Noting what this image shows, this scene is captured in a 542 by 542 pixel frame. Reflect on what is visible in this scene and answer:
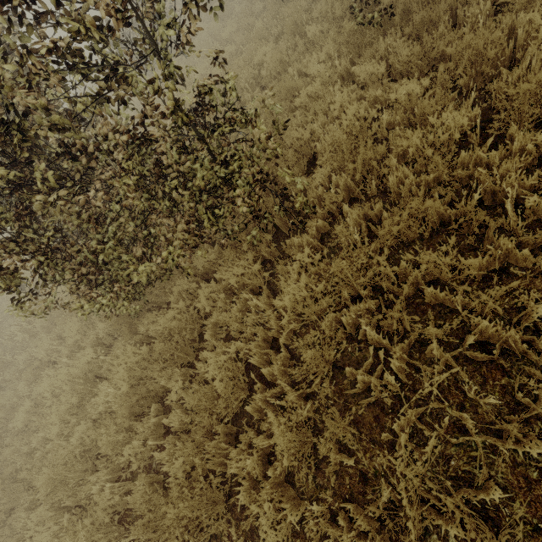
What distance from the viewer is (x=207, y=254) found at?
464 cm

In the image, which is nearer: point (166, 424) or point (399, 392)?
point (399, 392)

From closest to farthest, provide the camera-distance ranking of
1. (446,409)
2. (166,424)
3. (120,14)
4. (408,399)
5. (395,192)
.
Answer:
(120,14)
(446,409)
(408,399)
(395,192)
(166,424)

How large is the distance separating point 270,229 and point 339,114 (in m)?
2.22

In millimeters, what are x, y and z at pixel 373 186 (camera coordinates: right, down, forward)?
(1378, -1137, 3658)

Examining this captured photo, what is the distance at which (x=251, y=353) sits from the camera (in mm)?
3258

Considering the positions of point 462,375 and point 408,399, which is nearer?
point 462,375

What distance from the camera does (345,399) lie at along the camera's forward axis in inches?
112

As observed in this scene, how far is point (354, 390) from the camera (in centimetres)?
269

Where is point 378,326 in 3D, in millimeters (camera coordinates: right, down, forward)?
(1188, 610, 2980)

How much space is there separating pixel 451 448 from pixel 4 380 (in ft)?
33.2

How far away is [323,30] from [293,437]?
25.5ft

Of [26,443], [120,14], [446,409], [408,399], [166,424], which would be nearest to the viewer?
[120,14]

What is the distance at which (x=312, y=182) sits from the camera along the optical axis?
4.11 m

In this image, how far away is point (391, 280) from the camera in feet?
9.47

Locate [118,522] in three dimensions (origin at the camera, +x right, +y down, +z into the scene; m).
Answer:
(-2.06, 3.42, 3.68)

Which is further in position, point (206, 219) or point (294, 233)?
point (294, 233)

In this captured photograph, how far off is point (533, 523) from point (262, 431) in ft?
7.61

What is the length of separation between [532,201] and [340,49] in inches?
185

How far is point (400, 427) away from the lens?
2.28 meters

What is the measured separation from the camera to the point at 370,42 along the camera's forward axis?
490 cm

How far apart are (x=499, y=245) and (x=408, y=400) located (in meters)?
1.66

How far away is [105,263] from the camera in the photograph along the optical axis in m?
2.91
